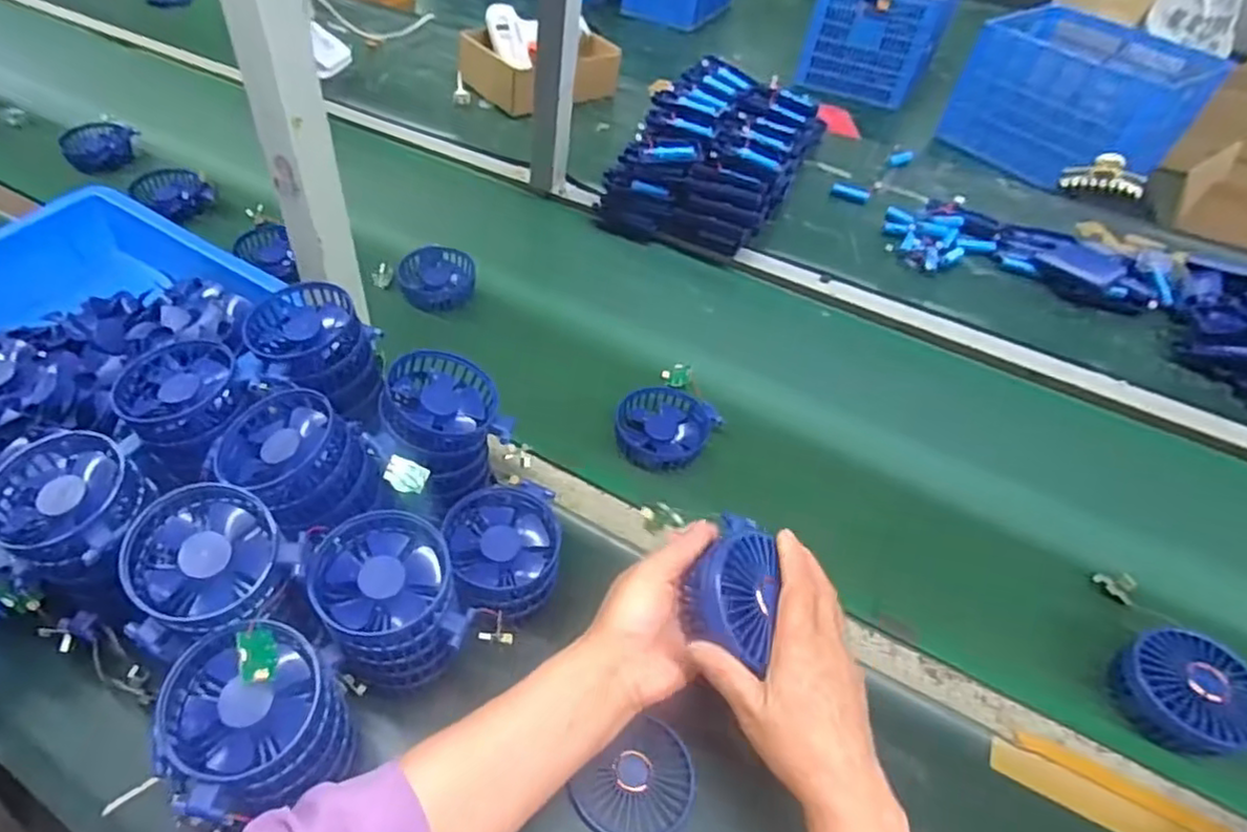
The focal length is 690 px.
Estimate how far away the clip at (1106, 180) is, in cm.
106.8
